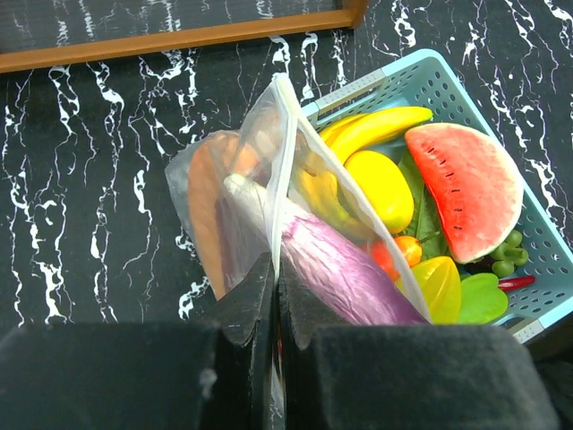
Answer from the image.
Tell me how far into the scene the watermelon slice @ 461,188 sits, measured from the camera. -> Depth: 13 inches.
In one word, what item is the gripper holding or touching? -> Bag
How far away does the light-blue basket @ 430,76 sit from the point where this was shot? -> Its depth is about 15 inches.
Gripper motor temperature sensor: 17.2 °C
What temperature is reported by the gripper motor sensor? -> 17.2 °C
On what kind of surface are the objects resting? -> A black surface with white marble-like veins
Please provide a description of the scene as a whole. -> A dark gripper at the bottom of the view is at the edge of a translucent bag containing a purple, eggplant-like item and a brown, elongated item. Beside it, a light-blue basket holds colourful imitation produce, including a watermelon slice, a banana and green grapes. Everything is set on a black surface with white veining, and a wooden-edged object lies along the top.
depth from camera for the spot at pixel 188,32 -> About 17 inches.
